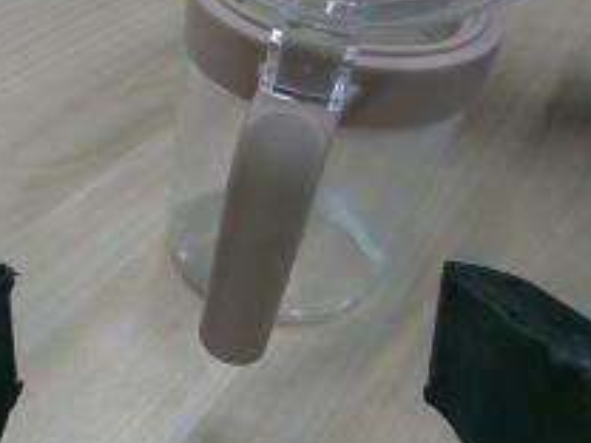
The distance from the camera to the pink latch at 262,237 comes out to 5.2 inches.
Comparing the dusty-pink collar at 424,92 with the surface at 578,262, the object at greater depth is the surface at 578,262.
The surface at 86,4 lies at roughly 13.4 inches from the camera.
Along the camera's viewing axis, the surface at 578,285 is 9.7 inches out.
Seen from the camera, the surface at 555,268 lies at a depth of 9.9 inches.
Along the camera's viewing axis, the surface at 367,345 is 8.0 inches out.
